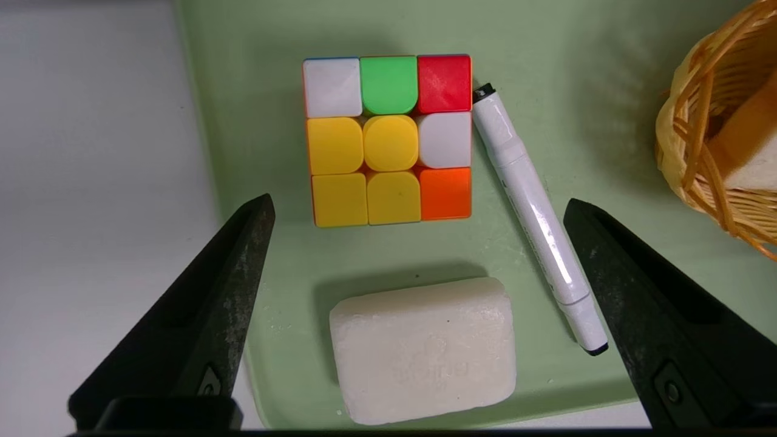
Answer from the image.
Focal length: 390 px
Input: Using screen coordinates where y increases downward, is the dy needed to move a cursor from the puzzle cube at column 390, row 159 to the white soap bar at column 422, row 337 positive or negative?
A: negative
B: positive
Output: B
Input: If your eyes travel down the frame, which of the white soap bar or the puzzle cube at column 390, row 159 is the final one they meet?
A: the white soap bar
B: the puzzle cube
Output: A
